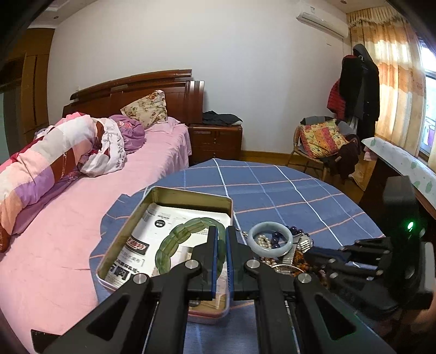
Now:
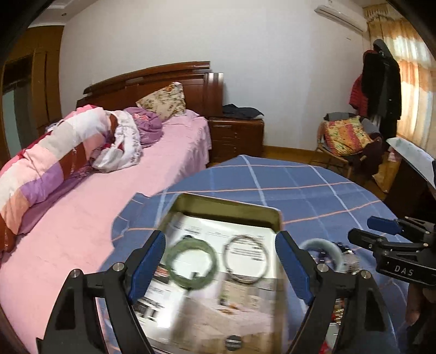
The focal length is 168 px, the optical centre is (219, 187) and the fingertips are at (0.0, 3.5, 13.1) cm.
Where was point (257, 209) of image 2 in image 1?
[214, 198]
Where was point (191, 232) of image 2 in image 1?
[162, 217]
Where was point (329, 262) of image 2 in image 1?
[283, 242]
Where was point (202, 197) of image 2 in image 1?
[171, 189]
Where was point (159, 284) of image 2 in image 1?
[137, 255]
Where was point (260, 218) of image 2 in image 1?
[217, 205]
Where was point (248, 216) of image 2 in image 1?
[208, 204]
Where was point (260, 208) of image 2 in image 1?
[216, 197]
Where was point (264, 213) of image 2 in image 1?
[220, 201]
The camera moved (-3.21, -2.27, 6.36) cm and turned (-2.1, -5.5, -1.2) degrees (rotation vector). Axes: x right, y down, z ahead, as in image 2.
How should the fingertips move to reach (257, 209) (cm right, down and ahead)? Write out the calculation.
In image 1: (214, 198)
Lens distortion: small
Corrected for the turn = (214, 198) rotated by (2.1, 5.5, 1.2) degrees = (230, 192)
Parallax in x = 230 - 257 = -27 px
Pixels from centre = 230 - 219 = 11 px
Depth = (focal length * move right - pixels from centre * move ahead) / parallax = (168 * (-3.21) - 11 * 6.36) / (-27) = (-539.28 - 69.96) / (-27) = -609.24 / (-27) = 22.6 cm
Right of the camera ~ 5.3 cm
Down from the camera ~ 3.0 cm
From the fingertips = (right, down, depth) - fingertips = (5.3, 3.0, 22.6) - (0.0, 3.5, 13.1) = (5.3, -0.5, 9.5) cm
Between the fingers? no
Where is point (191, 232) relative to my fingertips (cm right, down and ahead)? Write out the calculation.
In image 1: (162, 217)
Lens distortion: small
Corrected for the turn = (162, 217) rotated by (2.1, 5.5, 1.2) degrees = (179, 209)
Parallax in y = 209 - 232 = -23 px
Pixels from centre = 209 - 187 = 22 px
Depth = (focal length * move down - pixels from centre * move ahead) / parallax = (168 * (-2.27) - 22 * 6.36) / (-23) = (-381.36 - 139.92) / (-23) = -521.28 / (-23) = 22.7 cm
Right of the camera ~ -3.9 cm
Down from the camera ~ 6.2 cm
From the fingertips = (right, down, depth) - fingertips = (-3.9, 6.2, 22.7) - (0.0, 3.5, 13.1) = (-3.9, 2.7, 9.6) cm
Between the fingers? no
